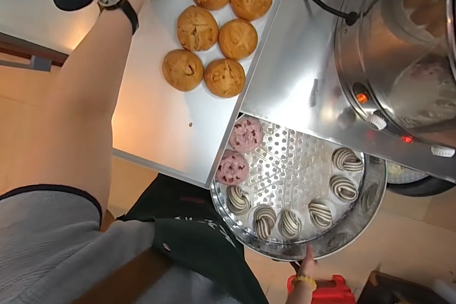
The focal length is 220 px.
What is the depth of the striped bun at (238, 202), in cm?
68.0
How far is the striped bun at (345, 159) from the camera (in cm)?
68.2
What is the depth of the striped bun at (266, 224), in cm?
70.0
